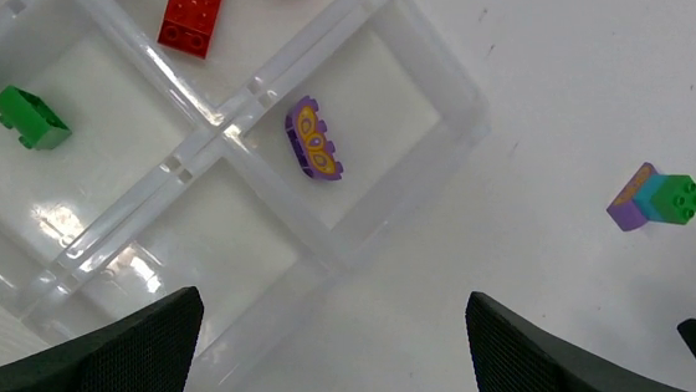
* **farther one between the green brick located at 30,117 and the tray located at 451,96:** The tray
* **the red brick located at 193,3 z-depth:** 32.3 centimeters
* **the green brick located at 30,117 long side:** 4.6 centimeters
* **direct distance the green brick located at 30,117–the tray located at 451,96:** 28.9 centimeters
